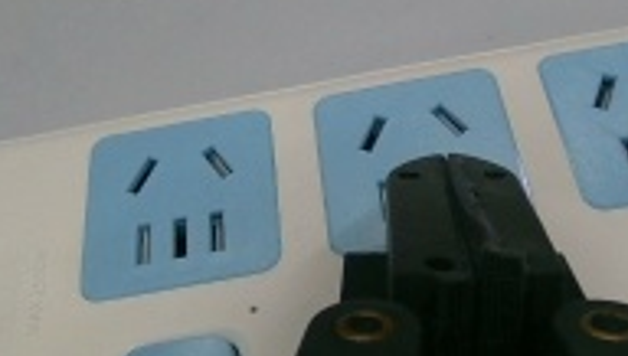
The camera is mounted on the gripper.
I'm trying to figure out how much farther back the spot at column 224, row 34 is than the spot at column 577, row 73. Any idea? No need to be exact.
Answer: The spot at column 224, row 34 is 65 mm farther back.
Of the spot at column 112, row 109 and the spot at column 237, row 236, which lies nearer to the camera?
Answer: The spot at column 237, row 236 is closer.
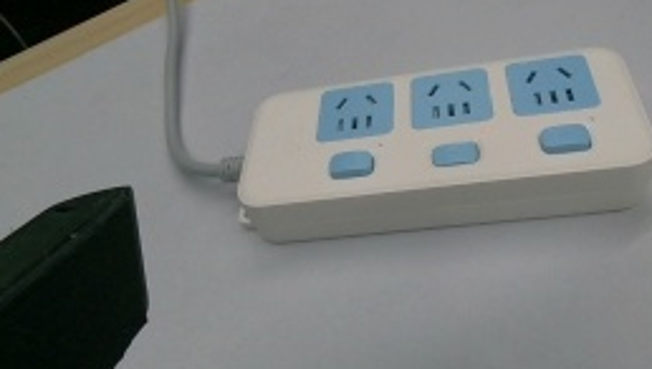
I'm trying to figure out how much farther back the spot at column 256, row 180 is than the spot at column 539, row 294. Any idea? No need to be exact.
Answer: The spot at column 256, row 180 is 40 mm farther back.
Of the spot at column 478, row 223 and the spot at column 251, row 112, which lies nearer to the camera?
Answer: The spot at column 478, row 223 is closer.
